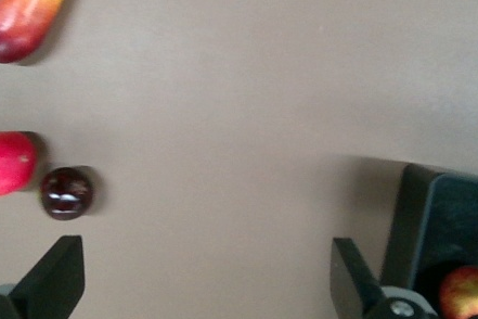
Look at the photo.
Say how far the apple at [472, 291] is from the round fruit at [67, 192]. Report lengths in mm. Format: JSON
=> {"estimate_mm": 440}
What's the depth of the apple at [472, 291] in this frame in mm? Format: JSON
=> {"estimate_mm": 426}
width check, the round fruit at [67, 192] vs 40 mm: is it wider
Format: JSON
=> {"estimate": true}
